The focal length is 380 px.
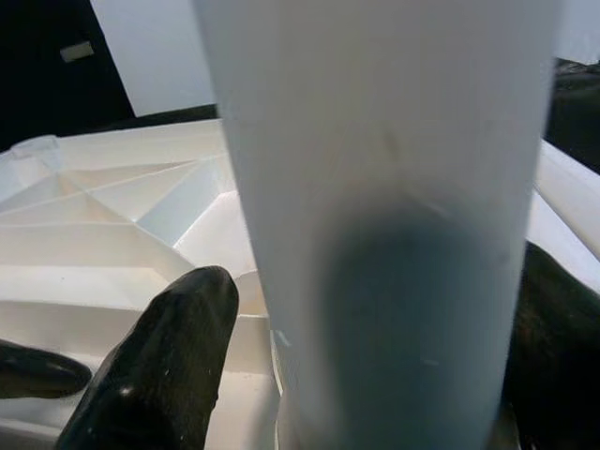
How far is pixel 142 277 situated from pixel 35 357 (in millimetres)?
75

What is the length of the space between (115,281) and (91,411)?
176mm

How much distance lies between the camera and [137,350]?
6.2cm

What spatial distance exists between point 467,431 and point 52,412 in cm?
15.8

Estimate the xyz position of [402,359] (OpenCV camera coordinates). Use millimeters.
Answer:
(15, 21, 56)

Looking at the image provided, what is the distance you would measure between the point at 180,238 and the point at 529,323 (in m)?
0.215

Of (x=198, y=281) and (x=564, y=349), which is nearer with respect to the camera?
(x=564, y=349)

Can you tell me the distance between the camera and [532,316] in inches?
2.45

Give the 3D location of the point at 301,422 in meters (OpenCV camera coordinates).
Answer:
(0.000, 0.038, 0.072)

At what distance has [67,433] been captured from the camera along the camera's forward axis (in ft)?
0.180

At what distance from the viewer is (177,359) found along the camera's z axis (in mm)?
65

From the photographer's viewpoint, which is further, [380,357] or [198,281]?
[198,281]

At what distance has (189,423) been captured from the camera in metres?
0.065

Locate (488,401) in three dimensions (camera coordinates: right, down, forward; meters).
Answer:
(0.032, 0.031, 0.064)

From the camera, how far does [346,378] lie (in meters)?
0.061

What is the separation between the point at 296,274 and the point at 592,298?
0.155ft

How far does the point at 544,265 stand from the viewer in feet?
0.216

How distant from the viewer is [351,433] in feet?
0.208

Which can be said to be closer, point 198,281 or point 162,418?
point 162,418

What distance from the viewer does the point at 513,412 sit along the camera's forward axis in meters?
0.065

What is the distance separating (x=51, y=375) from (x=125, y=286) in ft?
0.227
